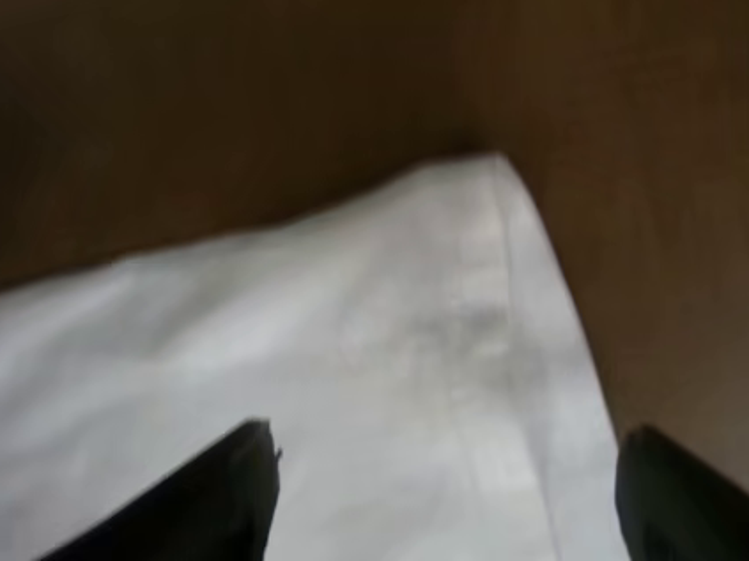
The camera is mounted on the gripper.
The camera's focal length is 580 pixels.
Input: What's the approach-axis offset to the white cloth at (370, 324) from the fingertips, in centimetres? Leave out the unit.
Output: 8.1
Input: Horizontal alignment with the white cloth at (370, 324) requires moving which way, left or right?
Output: left
